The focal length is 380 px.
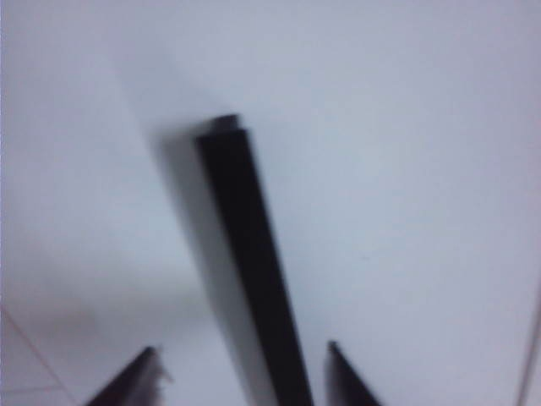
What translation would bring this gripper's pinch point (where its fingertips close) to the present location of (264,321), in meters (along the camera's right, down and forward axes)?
(0.005, 0.001, 0.031)

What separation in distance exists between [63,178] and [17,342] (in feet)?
0.264

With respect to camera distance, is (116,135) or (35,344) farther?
(35,344)

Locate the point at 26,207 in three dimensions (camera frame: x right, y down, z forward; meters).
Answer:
(-0.076, 0.001, 0.117)

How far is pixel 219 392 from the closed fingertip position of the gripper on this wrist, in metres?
0.082

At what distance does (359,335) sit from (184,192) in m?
0.088

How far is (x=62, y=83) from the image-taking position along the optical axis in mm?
98

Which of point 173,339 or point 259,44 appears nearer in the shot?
point 259,44

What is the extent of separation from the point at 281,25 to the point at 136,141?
0.049 metres

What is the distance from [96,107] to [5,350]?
0.374 ft

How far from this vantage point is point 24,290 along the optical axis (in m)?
0.135

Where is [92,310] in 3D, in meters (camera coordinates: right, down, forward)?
(-0.067, 0.039, 0.139)

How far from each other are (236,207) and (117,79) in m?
0.044

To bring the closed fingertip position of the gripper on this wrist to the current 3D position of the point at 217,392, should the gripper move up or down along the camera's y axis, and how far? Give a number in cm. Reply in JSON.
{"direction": "down", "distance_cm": 4.2}

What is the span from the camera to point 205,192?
0.381 feet

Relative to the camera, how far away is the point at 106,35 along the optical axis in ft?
0.302

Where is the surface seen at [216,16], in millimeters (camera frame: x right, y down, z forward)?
(-14, -44, 91)

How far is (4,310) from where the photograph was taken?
5.51 inches

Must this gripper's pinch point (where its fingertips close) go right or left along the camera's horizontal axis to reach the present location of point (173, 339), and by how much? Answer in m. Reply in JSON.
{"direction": "left", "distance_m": 0.030}

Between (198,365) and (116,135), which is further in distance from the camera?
(198,365)

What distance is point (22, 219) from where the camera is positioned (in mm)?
119

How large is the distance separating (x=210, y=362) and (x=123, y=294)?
46 millimetres

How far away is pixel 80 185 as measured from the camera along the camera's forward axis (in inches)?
4.45

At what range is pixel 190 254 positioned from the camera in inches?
4.97

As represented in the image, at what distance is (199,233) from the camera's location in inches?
4.82
